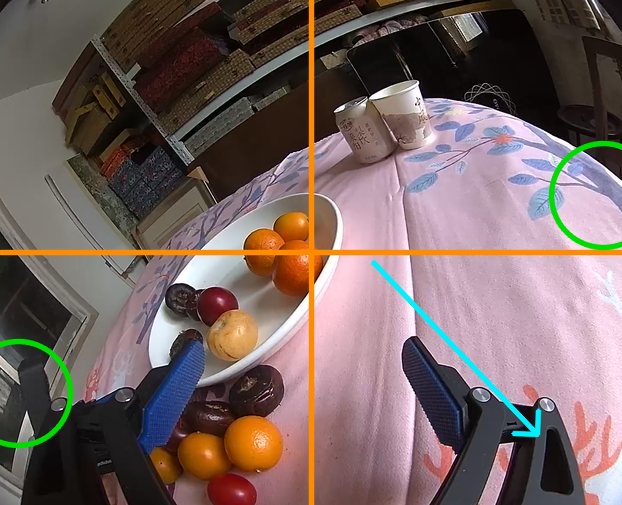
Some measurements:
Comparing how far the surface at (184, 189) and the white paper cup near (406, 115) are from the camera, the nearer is the white paper cup near (406, 115).
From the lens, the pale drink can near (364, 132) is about 33.0 cm away.
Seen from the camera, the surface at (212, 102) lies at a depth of 102.7 cm.
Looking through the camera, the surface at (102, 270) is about 116.5 cm away.
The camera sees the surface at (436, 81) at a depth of 175.6 cm.
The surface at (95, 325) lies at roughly 101.2 cm from the camera.
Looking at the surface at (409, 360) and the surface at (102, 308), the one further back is the surface at (102, 308).
